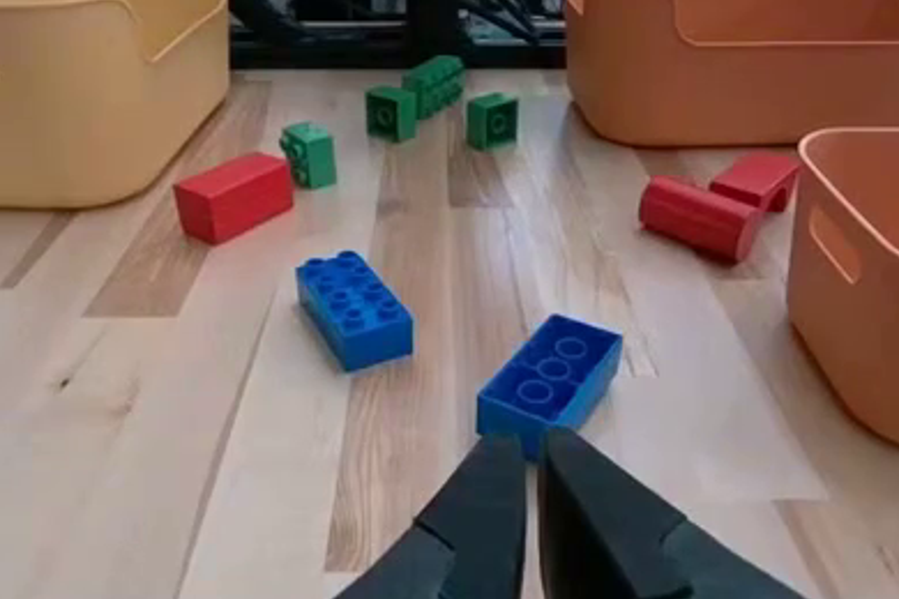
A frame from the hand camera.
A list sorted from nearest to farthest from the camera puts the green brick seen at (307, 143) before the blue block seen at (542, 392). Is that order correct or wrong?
Wrong

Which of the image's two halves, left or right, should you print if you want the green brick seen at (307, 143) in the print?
Left

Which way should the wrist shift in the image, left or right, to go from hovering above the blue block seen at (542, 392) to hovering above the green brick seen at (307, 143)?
Left

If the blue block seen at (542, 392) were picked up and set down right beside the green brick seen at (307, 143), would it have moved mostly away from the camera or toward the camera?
Away from the camera

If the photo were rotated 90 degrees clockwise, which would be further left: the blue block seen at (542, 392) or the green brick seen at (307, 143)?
The blue block

